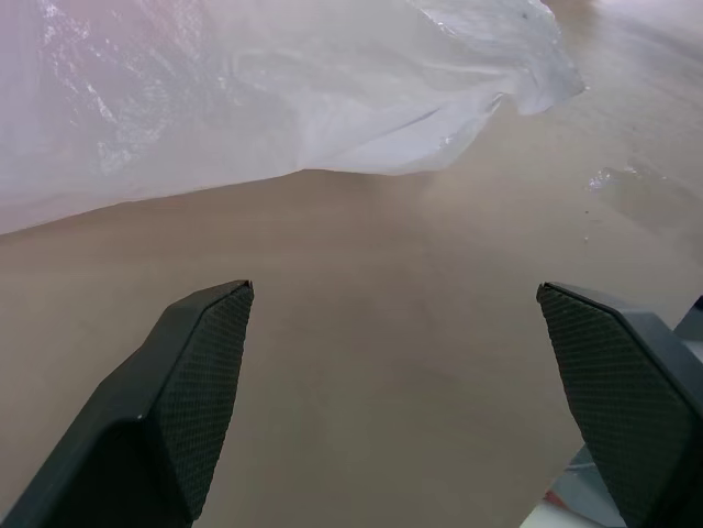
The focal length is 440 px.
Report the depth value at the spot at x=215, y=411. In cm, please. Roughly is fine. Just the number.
8

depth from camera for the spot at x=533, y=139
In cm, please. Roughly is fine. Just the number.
21

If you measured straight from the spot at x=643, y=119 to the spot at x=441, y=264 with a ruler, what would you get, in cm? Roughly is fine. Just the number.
19

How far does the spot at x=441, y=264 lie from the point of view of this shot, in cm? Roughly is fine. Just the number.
15

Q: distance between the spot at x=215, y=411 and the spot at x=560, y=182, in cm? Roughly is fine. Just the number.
18

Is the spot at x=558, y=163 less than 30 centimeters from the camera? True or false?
true

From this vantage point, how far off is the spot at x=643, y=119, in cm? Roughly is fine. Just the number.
25

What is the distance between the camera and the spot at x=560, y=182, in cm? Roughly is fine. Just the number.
20

